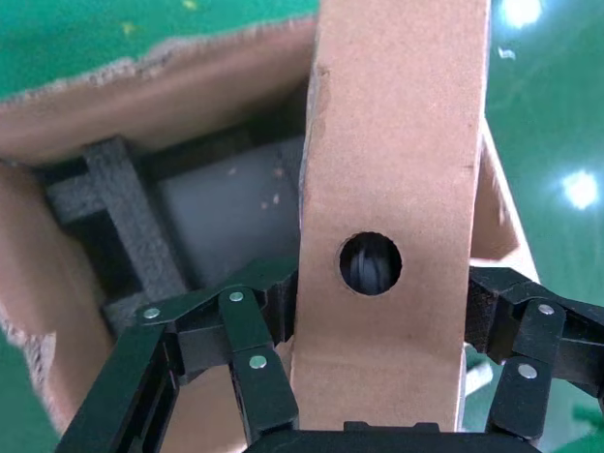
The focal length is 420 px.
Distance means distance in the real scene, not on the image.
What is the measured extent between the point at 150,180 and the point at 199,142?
0.08m

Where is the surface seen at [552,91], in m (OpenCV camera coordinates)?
(0.409, -0.221, 0.650)

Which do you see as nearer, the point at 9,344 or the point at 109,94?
the point at 109,94

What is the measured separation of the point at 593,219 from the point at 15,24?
2.826 feet

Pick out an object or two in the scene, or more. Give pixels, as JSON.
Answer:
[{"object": "box", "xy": [387, 188]}]

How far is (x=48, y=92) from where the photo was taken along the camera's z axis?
316 mm

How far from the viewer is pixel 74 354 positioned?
15.98 inches

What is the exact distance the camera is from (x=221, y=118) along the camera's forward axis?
0.55m

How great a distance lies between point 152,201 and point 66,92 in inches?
7.00

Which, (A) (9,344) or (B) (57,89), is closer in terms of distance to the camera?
(B) (57,89)

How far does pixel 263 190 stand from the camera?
60.0 cm

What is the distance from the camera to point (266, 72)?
0.44m

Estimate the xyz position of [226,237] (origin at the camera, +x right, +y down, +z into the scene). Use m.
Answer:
(-0.102, 0.015, 0.594)

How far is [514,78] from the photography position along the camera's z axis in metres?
0.64

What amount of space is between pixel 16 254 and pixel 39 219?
0.07 metres

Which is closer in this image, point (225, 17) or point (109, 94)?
point (109, 94)

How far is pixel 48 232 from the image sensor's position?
1.479ft

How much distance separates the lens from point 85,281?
1.598 ft
